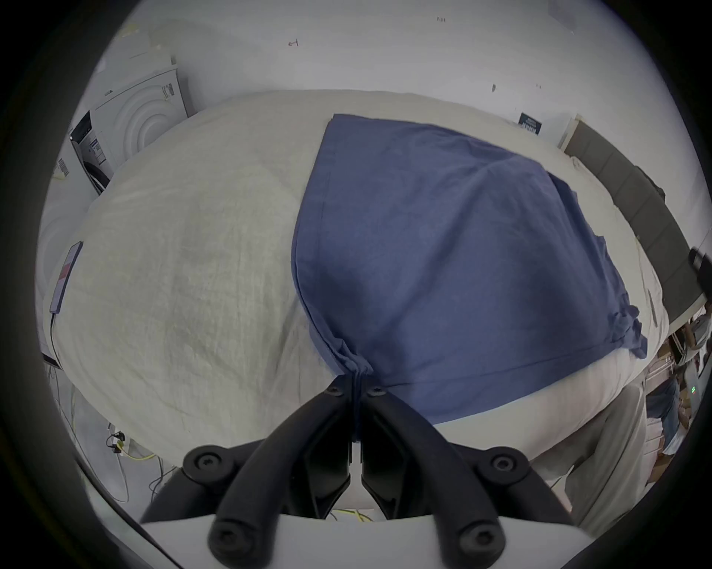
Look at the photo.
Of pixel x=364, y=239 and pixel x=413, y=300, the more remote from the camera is pixel x=364, y=239.
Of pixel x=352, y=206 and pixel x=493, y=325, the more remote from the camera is pixel x=352, y=206.
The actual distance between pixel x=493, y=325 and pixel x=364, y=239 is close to 14 centimeters.
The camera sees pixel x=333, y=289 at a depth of 16 centimeters.
